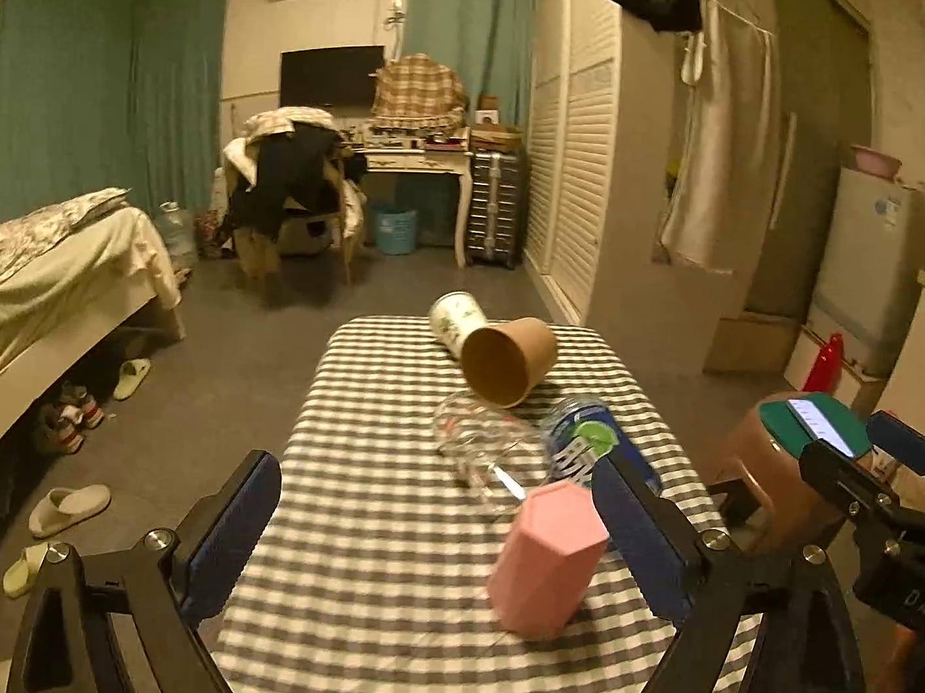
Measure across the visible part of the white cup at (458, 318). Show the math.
True size ≈ 6.8 cm
Opposite edges: (437, 339), (476, 302)
Size in the image = √((476 − 437)² + (339 − 302)²) = 54 px
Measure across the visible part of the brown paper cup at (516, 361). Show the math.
True size ≈ 10.4 cm
Opposite edges: (464, 374), (556, 353)
Size in the image = √((556 − 464)² + (374 − 353)²) = 94 px
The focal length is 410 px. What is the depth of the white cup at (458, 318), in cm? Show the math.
Distance from the camera = focal length × true size ÷ size in the image = 410 × 6.8 ÷ 54 = 51.6 cm
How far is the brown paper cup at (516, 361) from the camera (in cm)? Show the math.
Distance from the camera = focal length × true size ÷ size in the image = 410 × 10.4 ÷ 94 = 45.4 cm
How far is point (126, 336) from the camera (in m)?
1.438
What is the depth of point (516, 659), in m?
0.189
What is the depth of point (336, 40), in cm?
214.2
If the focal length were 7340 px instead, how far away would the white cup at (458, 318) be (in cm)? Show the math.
Distance from the camera = focal length × true size ÷ size in the image = 7340 × 6.8 ÷ 54 = 924.3 cm
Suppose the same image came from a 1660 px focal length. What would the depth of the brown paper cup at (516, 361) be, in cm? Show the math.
Distance from the camera = focal length × true size ÷ size in the image = 1660 × 10.4 ÷ 94 = 183.7 cm
